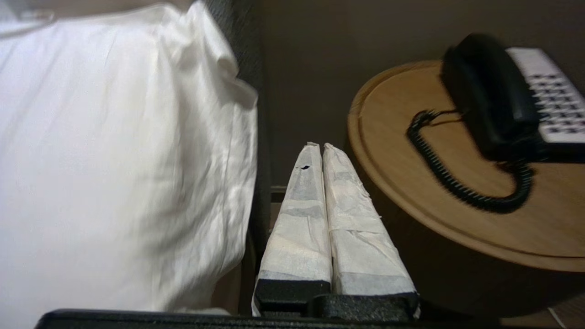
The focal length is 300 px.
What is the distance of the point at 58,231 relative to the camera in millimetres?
233

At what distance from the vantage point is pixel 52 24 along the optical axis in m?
0.349

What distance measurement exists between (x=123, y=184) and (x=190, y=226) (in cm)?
7.5

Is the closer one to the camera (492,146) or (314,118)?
(492,146)

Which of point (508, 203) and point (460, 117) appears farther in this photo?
point (460, 117)

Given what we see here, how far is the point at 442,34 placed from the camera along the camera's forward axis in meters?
0.610

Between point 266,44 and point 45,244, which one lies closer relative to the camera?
point 45,244

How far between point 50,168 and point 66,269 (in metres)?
0.089

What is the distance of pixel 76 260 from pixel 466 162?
43.9 centimetres

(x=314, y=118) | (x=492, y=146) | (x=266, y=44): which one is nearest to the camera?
(x=492, y=146)

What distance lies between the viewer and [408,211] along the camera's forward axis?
0.336 metres

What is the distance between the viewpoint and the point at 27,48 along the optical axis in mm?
309

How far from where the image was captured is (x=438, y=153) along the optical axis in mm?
402

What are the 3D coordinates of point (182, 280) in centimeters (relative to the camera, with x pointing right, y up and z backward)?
(-10.1, -10.0, -26.5)

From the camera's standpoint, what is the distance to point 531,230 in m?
0.327

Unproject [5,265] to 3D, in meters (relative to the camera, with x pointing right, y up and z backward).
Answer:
(-0.218, -0.072, -0.222)

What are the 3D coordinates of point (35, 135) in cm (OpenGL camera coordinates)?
(-23.3, 3.1, -26.4)

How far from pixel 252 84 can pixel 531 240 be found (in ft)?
1.336

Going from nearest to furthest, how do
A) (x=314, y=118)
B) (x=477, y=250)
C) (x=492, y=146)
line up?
(x=477, y=250) → (x=492, y=146) → (x=314, y=118)

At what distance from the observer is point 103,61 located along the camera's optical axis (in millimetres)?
312

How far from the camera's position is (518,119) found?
36.0 cm

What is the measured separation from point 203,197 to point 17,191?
6.08 inches

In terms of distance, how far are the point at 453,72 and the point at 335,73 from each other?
0.870 feet
